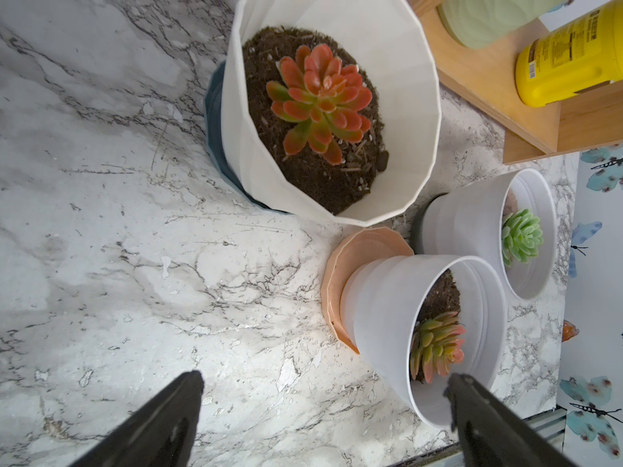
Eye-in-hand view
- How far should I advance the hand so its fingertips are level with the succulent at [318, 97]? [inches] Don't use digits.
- four inches
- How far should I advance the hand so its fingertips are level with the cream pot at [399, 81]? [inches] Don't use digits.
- six inches
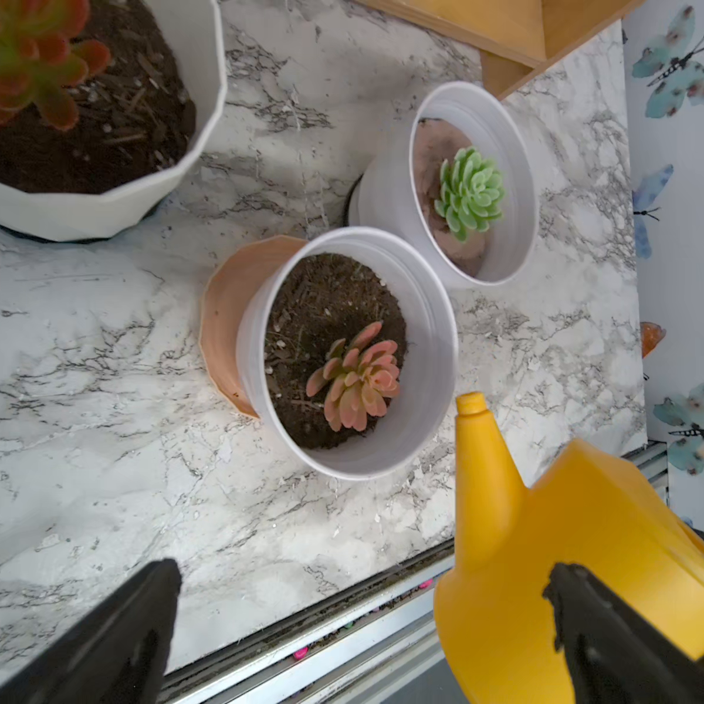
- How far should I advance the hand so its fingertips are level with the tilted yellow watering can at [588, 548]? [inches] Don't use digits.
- two inches
